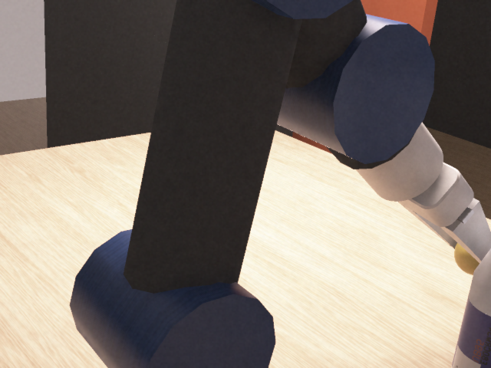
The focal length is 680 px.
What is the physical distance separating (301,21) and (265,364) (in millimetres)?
235

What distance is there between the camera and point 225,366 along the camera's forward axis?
1.491 feet

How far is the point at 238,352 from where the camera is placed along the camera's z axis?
18.02 inches

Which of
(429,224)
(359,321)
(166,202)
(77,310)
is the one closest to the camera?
(166,202)

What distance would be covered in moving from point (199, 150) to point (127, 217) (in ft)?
1.925

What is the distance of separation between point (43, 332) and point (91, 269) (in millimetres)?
256

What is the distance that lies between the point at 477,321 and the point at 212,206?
302mm

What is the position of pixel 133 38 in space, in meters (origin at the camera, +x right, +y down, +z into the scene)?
(-0.296, -0.385, 1.811)

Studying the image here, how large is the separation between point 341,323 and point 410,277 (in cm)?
16.0

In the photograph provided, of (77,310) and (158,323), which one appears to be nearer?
(158,323)

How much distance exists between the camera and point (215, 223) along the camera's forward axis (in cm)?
43.0

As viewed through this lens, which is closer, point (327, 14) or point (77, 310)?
point (327, 14)

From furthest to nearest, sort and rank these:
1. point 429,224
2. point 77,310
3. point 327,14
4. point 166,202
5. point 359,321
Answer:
point 359,321 → point 429,224 → point 77,310 → point 166,202 → point 327,14

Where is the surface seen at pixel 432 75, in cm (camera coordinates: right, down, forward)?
(14.1, -8.2, 51.6)

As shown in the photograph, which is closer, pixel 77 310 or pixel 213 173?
pixel 213 173

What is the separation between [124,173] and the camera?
1138 mm

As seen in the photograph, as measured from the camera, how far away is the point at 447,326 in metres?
0.781

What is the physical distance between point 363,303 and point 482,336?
22.7cm

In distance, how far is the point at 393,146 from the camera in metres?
0.518

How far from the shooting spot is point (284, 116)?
0.524 meters

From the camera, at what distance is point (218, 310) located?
0.432m

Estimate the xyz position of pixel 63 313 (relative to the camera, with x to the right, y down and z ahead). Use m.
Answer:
(-0.197, 0.141, 0.739)

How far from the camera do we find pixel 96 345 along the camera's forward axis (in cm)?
47.6
